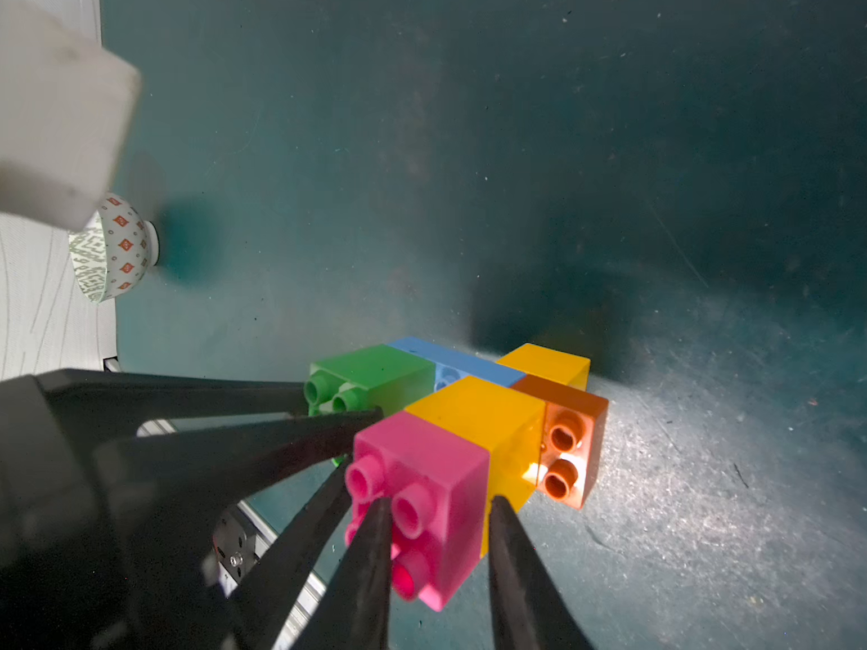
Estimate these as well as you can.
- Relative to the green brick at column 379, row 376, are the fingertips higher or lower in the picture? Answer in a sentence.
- In the picture, the fingertips appear lower than the green brick at column 379, row 376.
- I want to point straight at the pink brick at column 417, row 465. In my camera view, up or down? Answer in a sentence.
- Camera frame says up.
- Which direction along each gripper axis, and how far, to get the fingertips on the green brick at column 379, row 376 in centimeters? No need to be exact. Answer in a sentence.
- The green brick at column 379, row 376 is 2 centimeters to the left, 0 centimeters up and 6 centimeters forward.
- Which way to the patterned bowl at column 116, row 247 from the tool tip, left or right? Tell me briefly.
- Left, that's it.
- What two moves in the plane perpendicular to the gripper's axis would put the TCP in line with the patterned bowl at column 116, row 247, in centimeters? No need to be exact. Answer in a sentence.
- To line the gripper up with the patterned bowl at column 116, row 247 in its own frame, it should move 32 centimeters to the left and 3 centimeters down.
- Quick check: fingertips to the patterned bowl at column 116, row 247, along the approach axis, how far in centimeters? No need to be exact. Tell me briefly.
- Close to 30 centimeters.
